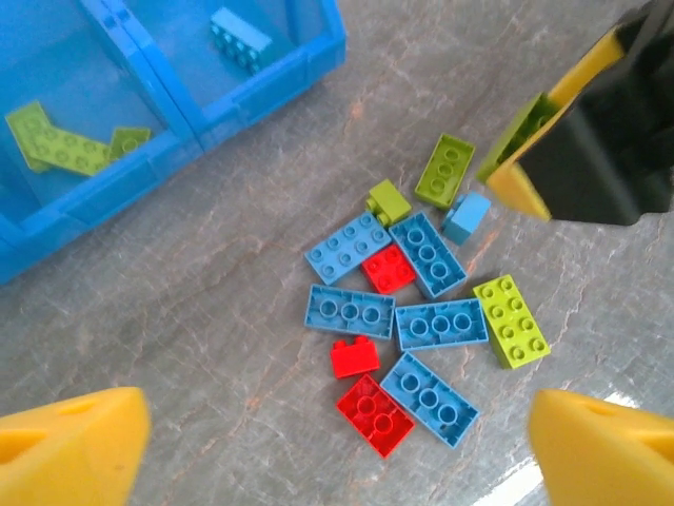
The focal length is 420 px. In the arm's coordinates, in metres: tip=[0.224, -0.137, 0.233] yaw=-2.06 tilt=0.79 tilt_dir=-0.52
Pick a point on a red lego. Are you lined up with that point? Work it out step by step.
Red lego: at (373, 413)
Spot straight below the gripper: (333, 402)
Gap right in the picture ≈ 0.027 m
Gap up in the picture ≈ -0.007 m
Picture right, in the arm's axes = (cos(yaw), sin(yaw)) = (cos(-2.06), sin(-2.06)) = (-0.470, -0.883)
Picture up, in the arm's axes = (-sin(yaw), cos(yaw)) = (0.883, -0.470)
Move = gap right × picture right + gap up × picture up = 0.027 × (-0.470, -0.883) + (-0.007) × (0.883, -0.470) = (-0.019, -0.021) m
Target = tip + move = (0.224, -0.137) + (-0.019, -0.021) = (0.205, -0.158) m
Length of the move = √((-0.019)² + (-0.021)²) = 0.028 m
Lined up (within 0.02 m)? 0.028 ≥ 0.02, so no
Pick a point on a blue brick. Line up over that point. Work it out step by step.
Blue brick: at (415, 387)
Spot straight below the gripper: (333, 402)
Gap right in the picture ≈ 0.058 m
Gap up in the picture ≈ 0.010 m
Picture right, in the arm's axes = (cos(yaw), sin(yaw)) = (cos(-2.06), sin(-2.06)) = (-0.470, -0.883)
Picture up, in the arm's axes = (-sin(yaw), cos(yaw)) = (0.883, -0.470)
Move = gap right × picture right + gap up × picture up = 0.058 × (-0.470, -0.883) + 0.010 × (0.883, -0.470) = (-0.018, -0.056) m
Target = tip + move = (0.224, -0.137) + (-0.018, -0.056) = (0.206, -0.193) m
Length of the move = √((-0.018)² + (-0.056)²) = 0.059 m
Lined up already (within 0.02 m)? 0.059 ≥ 0.02, so no
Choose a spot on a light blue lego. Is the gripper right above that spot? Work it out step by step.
Light blue lego: at (438, 271)
Spot straight below the gripper: (333, 402)
Gap right in the picture ≈ 0.083 m
Gap up in the picture ≈ 0.096 m
Picture right, in the arm's axes = (cos(yaw), sin(yaw)) = (cos(-2.06), sin(-2.06)) = (-0.470, -0.883)
Picture up, in the arm's axes = (-sin(yaw), cos(yaw)) = (0.883, -0.470)
Move = gap right × picture right + gap up × picture up = 0.083 × (-0.470, -0.883) + 0.096 × (0.883, -0.470) = (0.046, -0.118) m
Target = tip + move = (0.224, -0.137) + (0.046, -0.118) = (0.270, -0.255) m
Length of the move = √(0.046² + (-0.118)²) = 0.127 m
Lined up (within 0.02 m)? 0.127 ≥ 0.02, so no
